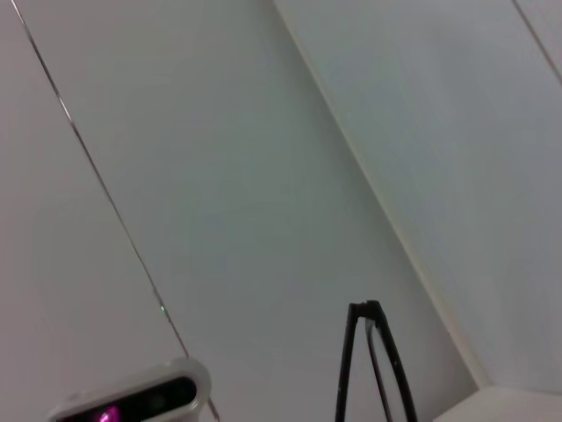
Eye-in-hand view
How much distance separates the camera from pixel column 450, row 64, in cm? It's roughly 63.3 centimeters from the lens.
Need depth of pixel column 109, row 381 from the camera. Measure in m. That's 0.717 meters.
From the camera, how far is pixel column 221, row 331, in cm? 76.7 centimeters.
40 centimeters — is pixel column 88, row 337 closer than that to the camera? no
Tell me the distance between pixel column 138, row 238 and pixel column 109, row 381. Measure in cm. Just about 19.4 centimeters.
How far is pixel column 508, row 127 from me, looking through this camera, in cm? Roughly 59.4 centimeters.
